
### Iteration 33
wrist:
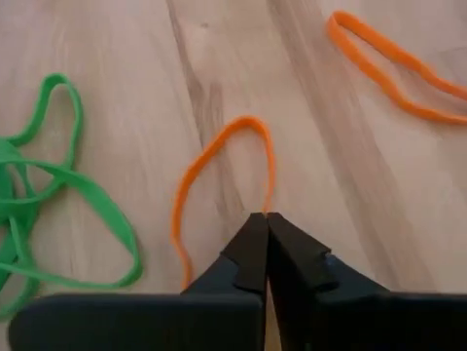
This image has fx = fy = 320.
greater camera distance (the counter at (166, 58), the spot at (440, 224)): counter at (166, 58)
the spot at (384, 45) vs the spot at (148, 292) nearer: spot at (148, 292)
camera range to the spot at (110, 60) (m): 0.137

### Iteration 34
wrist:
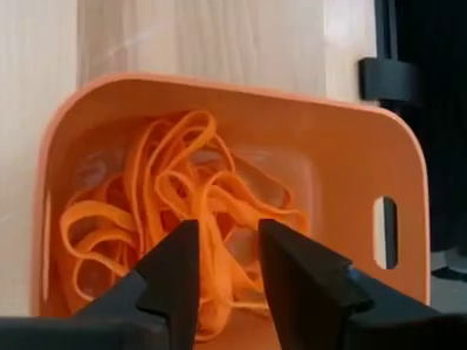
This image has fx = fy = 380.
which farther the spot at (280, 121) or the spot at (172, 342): spot at (280, 121)
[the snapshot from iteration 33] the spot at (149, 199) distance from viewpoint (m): 0.114
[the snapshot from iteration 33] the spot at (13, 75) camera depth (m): 0.132

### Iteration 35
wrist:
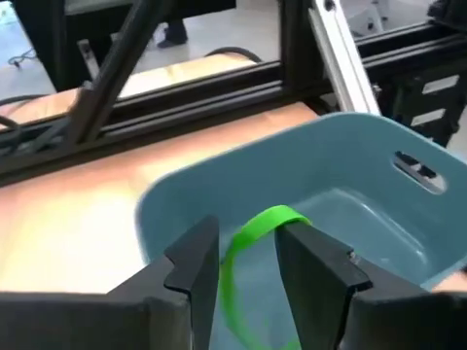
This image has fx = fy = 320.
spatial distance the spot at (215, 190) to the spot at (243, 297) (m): 0.061
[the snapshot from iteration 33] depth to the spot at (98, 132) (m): 0.124
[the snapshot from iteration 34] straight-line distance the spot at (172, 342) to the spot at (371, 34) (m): 0.238
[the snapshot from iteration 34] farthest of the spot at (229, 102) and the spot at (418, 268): spot at (418, 268)
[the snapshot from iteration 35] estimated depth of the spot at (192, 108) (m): 0.303
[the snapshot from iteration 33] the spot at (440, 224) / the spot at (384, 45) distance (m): 0.083
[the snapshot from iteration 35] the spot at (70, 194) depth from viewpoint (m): 0.251
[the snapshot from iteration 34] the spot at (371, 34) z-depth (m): 0.249
